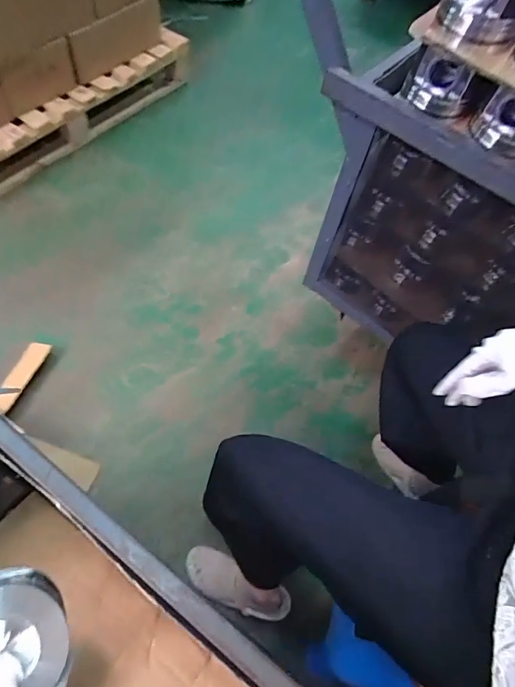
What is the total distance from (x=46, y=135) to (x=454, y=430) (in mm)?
1599

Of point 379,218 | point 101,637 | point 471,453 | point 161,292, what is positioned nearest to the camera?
point 471,453

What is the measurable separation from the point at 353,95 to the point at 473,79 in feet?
0.55

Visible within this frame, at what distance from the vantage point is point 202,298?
4.399 feet

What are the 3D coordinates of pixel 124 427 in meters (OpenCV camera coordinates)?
(-0.355, 0.228, 1.110)

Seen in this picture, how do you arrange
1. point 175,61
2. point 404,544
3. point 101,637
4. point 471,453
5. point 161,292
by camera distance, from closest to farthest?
1. point 404,544
2. point 471,453
3. point 101,637
4. point 161,292
5. point 175,61

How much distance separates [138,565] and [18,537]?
0.58 metres

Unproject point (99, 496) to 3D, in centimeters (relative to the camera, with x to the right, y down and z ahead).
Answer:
(-38.4, 37.6, 99.2)

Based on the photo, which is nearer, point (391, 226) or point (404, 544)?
point (404, 544)

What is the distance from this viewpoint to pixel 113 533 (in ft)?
1.20

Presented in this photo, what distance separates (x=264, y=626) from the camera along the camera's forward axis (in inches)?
34.16

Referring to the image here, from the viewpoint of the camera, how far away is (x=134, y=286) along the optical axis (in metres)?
1.39

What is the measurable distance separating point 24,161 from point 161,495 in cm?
130.5

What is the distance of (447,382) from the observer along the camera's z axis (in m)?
0.55

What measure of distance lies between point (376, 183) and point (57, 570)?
0.96 m

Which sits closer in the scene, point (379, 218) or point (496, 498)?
point (496, 498)

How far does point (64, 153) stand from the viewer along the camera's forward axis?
1.62 meters

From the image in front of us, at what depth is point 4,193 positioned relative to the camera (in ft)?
5.00

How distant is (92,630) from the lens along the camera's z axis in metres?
0.71

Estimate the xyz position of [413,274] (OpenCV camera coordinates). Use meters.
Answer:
(0.328, -0.139, 0.979)

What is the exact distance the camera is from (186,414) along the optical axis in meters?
1.15

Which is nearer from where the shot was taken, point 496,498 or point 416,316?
point 496,498

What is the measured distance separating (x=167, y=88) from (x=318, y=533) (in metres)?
2.04
